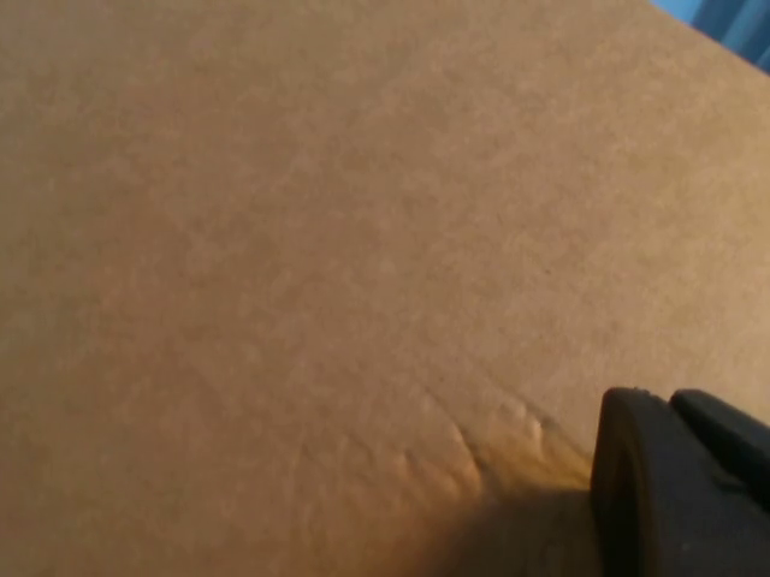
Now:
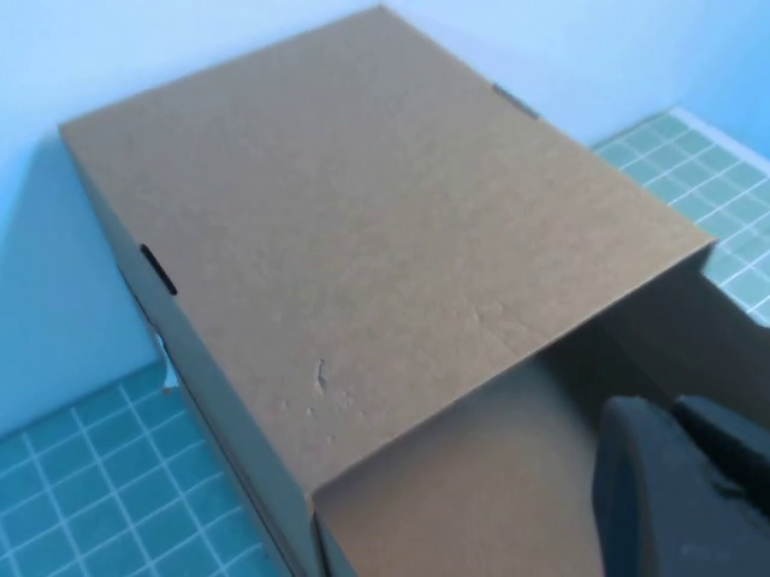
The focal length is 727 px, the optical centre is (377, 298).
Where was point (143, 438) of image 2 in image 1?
out of view
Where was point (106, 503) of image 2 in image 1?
out of view
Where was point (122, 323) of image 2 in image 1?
out of view
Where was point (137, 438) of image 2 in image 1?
out of view
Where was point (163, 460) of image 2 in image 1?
out of view
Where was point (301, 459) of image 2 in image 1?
out of view
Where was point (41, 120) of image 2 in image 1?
out of view
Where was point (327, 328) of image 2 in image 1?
out of view
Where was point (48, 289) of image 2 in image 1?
out of view
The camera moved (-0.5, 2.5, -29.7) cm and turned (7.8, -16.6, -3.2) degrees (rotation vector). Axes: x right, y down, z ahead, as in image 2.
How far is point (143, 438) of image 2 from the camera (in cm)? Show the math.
In image 1: out of view, so can't triangulate
Depth ~ 67.8 cm
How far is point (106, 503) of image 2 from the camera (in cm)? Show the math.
In image 1: out of view, so can't triangulate
Depth ~ 63.8 cm
